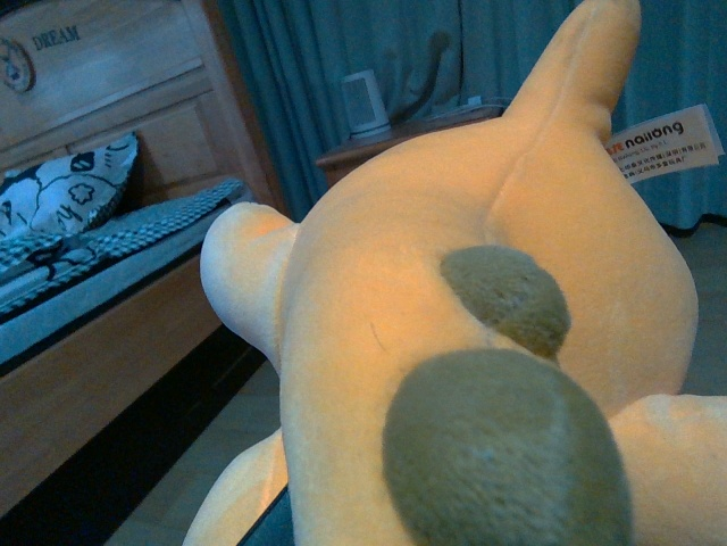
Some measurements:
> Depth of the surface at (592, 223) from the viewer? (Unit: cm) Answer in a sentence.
The surface at (592, 223) is at a depth of 12 cm.
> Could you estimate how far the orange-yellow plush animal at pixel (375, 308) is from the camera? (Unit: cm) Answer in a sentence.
The range from the camera to the orange-yellow plush animal at pixel (375, 308) is 7 cm.
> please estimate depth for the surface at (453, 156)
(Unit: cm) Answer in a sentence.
Relative to the camera, the surface at (453, 156) sits at a depth of 12 cm.
